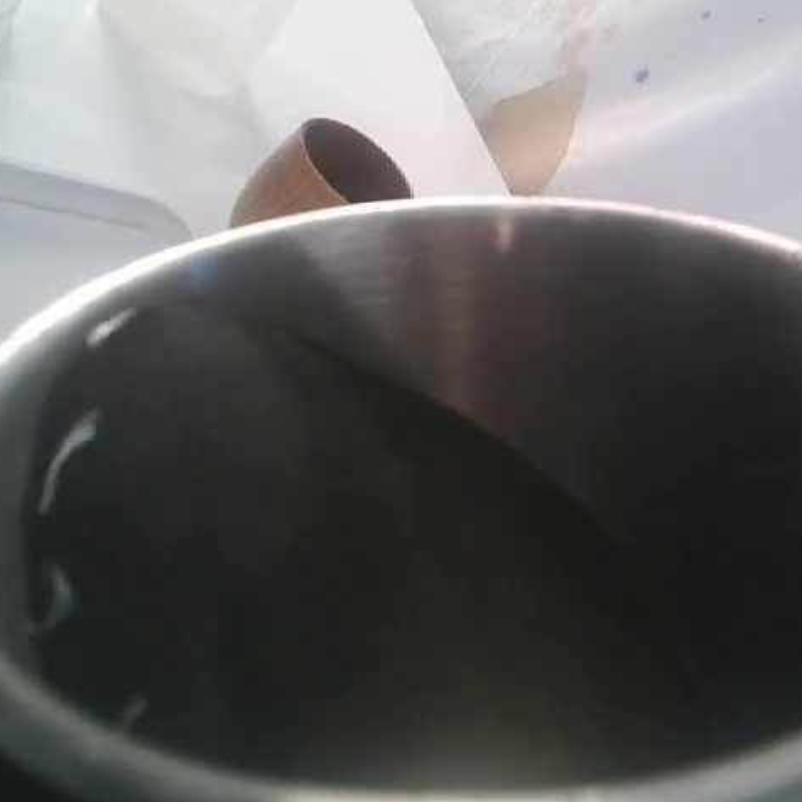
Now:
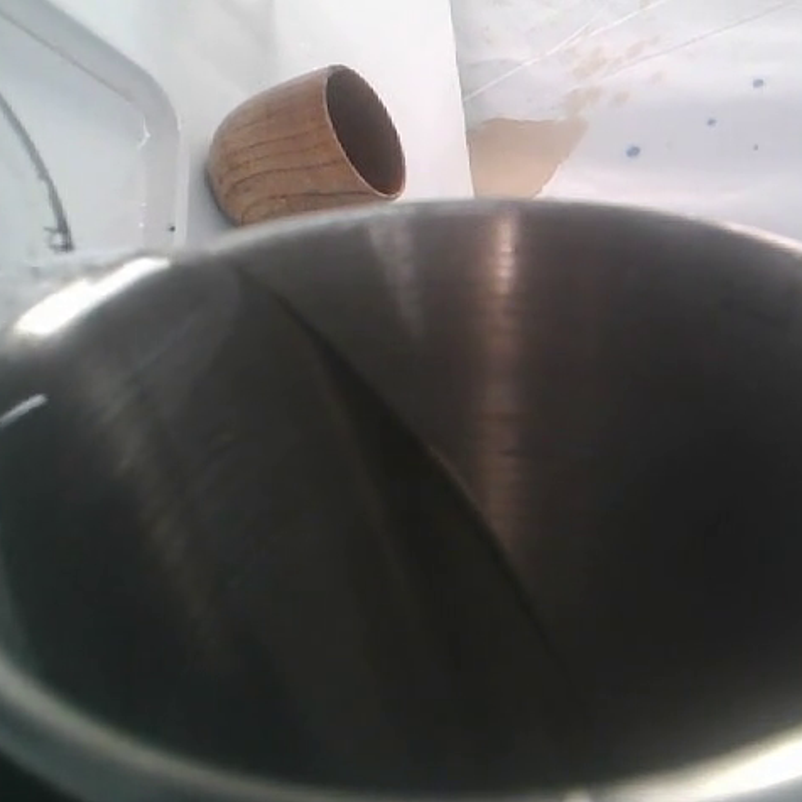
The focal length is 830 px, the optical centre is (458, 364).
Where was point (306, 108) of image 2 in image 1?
[295, 171]
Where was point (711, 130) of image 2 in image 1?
[709, 23]
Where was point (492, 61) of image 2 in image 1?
[478, 49]
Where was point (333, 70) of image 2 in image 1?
[308, 126]
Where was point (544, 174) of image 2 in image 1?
[566, 132]
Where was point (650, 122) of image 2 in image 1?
[648, 40]
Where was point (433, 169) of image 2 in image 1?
[459, 176]
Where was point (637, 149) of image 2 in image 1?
[644, 72]
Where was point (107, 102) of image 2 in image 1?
[123, 238]
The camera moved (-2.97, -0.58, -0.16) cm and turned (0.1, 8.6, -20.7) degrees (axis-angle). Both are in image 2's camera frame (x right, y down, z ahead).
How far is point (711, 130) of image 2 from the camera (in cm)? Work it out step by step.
Same point in image 1: (709, 23)
Lens distortion: small
With the camera's turn undone = (709, 23) rotated by (-0.1, -8.6, 20.7) degrees = (679, 123)
Shift in x = 679 - 711 = -32 px
Pixels from centre = 679 - 458 = 221 px
Depth = (focal length · move right - pixels from centre · move ahead) / shift = (830 · (-2.97) - 221 · (-0.16)) / (-32) = (-2465.1 - (-35.36)) / (-32) = -2429.74 / (-32) = 75.9 cm
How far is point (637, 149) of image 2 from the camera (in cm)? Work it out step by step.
Same point in image 1: (644, 72)
Lens distortion: small
With the camera's turn undone = (644, 72) rotated by (-0.1, -8.6, 20.7) degrees = (606, 143)
Shift in x = 606 - 637 = -31 px
Pixels from centre = 606 - 458 = 148 px
Depth = (focal length · move right - pixels from centre · move ahead) / shift = (830 · (-2.97) - 148 · (-0.16)) / (-31) = (-2465.1 - (-23.68)) / (-31) = -2441.42 / (-31) = 78.8 cm
